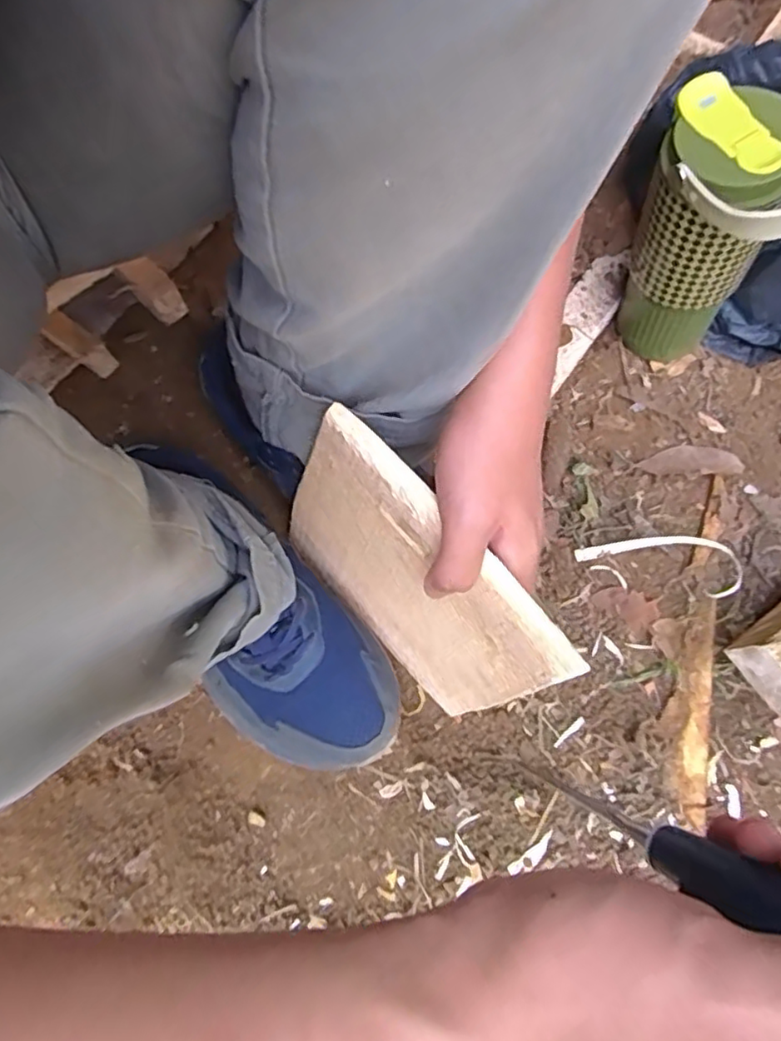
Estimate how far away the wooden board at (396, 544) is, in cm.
40.2
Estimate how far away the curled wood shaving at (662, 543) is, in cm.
50.6
